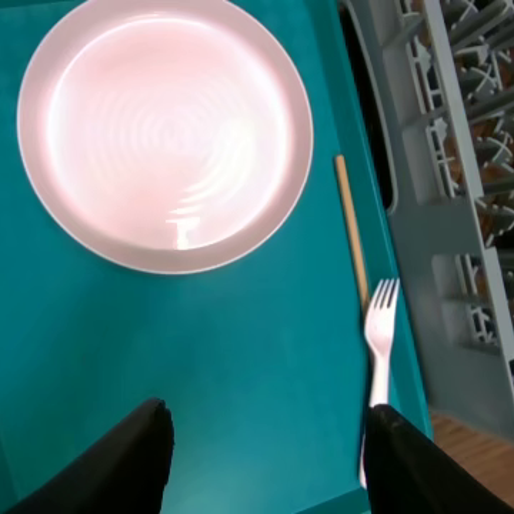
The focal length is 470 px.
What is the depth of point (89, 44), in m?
0.295
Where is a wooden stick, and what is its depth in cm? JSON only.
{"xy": [340, 157], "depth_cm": 34.0}
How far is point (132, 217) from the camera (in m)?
0.306
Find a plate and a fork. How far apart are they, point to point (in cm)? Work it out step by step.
Plate: at (164, 120), depth ≈ 31.2 cm
Fork: at (380, 309), depth ≈ 33.7 cm
Offset in the image plane ≈ 19.9 cm
Depth offset = 33.7 - 31.2 = 2.5 cm
Distance = √(offset in the image plane² + depth offset²) = √(19.9² + 2.5²) = 20.1 cm
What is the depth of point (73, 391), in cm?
30.4
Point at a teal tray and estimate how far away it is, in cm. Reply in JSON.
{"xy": [73, 336], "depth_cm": 30.4}
